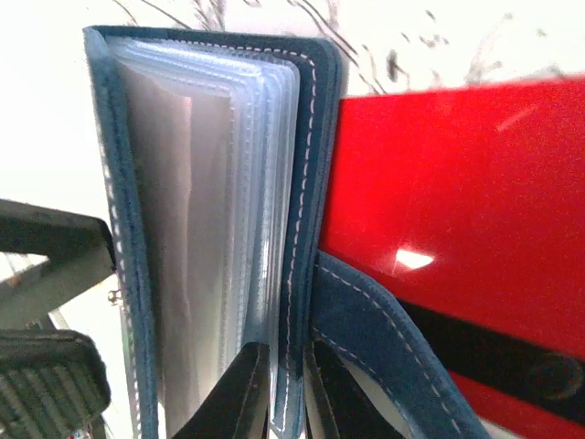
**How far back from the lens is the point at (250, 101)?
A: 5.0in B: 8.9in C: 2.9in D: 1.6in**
C

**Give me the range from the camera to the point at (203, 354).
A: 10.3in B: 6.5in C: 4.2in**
C

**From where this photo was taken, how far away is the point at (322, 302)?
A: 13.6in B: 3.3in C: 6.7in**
B

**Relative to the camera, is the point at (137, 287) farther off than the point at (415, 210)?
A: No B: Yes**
B

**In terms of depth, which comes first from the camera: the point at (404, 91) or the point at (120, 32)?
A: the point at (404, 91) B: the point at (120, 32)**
A

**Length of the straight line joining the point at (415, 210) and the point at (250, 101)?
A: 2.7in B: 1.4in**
B

